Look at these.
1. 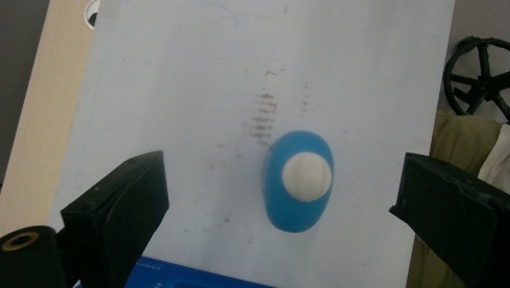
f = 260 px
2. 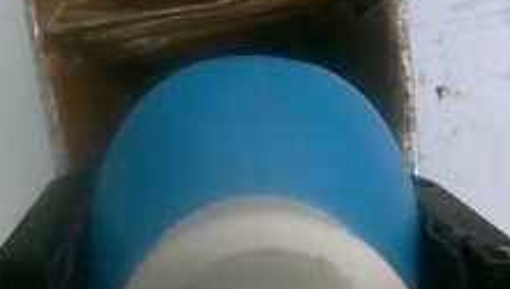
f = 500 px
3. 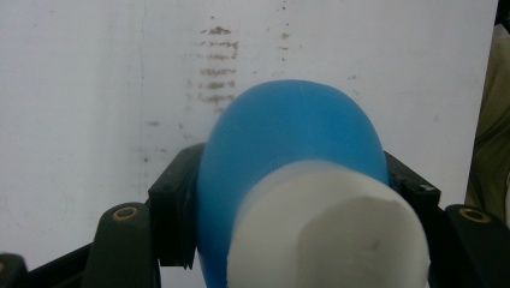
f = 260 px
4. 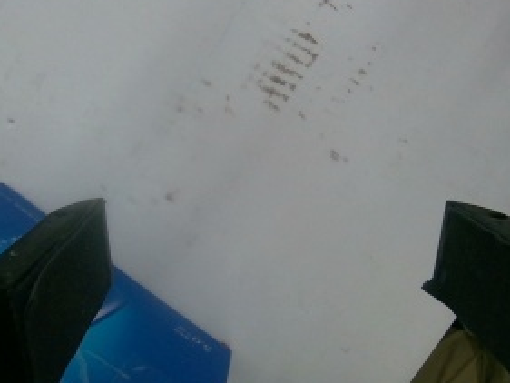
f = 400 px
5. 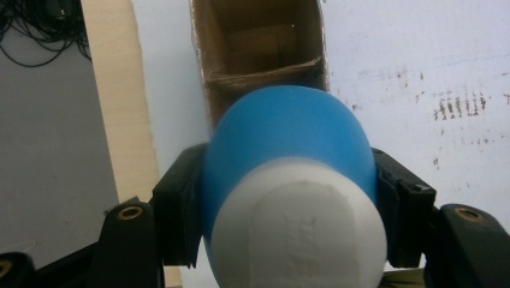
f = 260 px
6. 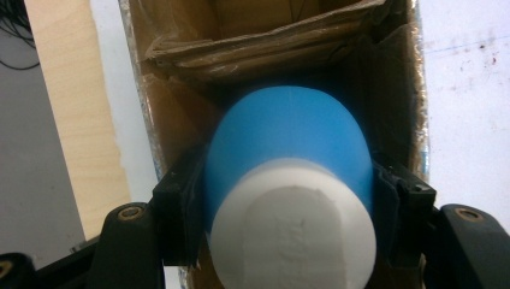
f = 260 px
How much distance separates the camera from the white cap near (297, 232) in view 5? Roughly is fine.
About 6 cm
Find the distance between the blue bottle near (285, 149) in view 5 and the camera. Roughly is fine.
About 7 cm
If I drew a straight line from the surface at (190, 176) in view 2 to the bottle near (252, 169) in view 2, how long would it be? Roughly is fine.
About 1 cm
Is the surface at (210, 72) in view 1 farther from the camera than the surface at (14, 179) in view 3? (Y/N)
Y
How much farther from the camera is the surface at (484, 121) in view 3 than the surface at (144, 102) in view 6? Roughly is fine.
27 cm
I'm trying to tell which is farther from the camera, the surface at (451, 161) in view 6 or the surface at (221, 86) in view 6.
The surface at (451, 161) in view 6
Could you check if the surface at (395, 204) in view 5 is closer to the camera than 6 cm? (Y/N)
N
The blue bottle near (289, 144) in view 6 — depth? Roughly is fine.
About 8 cm
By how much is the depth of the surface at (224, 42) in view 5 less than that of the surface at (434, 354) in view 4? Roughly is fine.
15 cm
